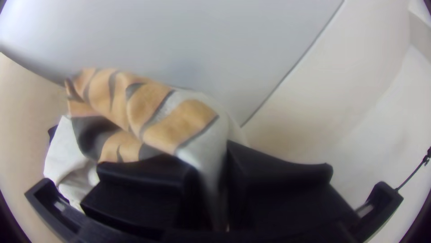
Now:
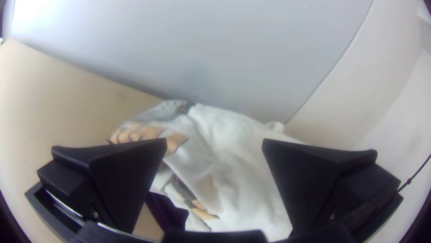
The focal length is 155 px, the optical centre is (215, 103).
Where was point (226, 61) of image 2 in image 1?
[159, 58]
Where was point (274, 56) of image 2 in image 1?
[216, 49]
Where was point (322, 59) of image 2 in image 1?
[283, 52]
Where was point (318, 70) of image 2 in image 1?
[278, 65]
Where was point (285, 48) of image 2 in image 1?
[231, 39]
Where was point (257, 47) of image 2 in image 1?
[193, 40]
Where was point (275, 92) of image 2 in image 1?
[224, 92]
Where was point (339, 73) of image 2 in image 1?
[307, 69]
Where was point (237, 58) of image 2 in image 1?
[171, 54]
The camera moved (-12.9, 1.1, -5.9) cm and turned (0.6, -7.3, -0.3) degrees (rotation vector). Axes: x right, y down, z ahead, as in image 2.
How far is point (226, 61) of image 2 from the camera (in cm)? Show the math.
Match in image 1: (159, 58)
Lens distortion: too large to triangulate
Estimated depth ≈ 44.6 cm
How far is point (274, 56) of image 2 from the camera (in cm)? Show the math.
Match in image 1: (216, 49)
Lens distortion: too large to triangulate
Estimated depth ≈ 43.8 cm
